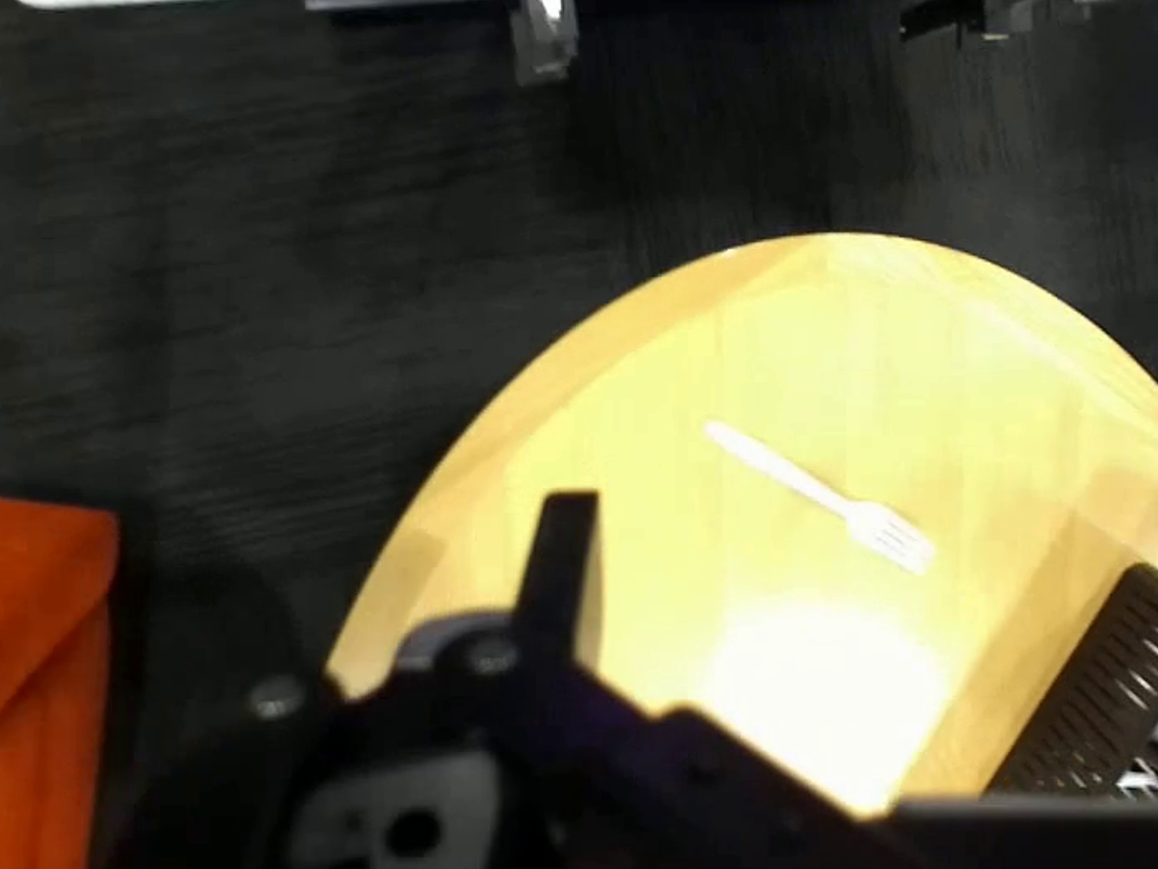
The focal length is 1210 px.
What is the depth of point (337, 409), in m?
1.195
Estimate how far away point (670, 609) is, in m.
0.732
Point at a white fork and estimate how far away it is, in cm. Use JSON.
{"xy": [875, 521], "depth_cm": 73.9}
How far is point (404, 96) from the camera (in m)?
1.151
